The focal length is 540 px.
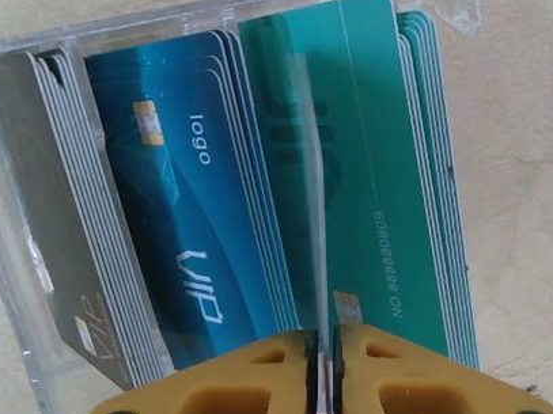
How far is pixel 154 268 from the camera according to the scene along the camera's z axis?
14.8 cm

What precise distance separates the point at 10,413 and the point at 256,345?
145 millimetres

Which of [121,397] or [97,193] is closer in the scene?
[121,397]

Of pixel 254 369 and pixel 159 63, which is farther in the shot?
pixel 159 63

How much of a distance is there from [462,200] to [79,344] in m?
0.134

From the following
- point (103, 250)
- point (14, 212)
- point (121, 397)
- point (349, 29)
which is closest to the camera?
point (121, 397)

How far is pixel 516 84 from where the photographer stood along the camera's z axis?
181 millimetres

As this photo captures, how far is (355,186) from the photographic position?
0.117m

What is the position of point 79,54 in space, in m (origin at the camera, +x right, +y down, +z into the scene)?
(-0.041, -0.032, 0.112)

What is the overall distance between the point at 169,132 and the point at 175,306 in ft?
0.164

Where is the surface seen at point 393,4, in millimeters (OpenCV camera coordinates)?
(22, -39, 98)

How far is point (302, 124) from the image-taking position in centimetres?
11.6

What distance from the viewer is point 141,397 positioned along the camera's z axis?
71mm

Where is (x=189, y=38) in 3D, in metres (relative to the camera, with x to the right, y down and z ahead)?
(-0.018, -0.035, 0.111)

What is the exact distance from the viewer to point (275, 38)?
11.3cm

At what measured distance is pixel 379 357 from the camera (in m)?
0.082

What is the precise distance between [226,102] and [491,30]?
11.2cm

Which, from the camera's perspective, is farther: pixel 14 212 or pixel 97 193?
pixel 14 212

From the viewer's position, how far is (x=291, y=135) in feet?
0.387

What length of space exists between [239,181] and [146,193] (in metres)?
0.033

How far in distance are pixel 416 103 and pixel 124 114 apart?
2.79 inches

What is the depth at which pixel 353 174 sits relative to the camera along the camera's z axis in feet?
0.381

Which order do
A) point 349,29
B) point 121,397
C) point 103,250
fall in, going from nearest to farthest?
point 121,397
point 349,29
point 103,250
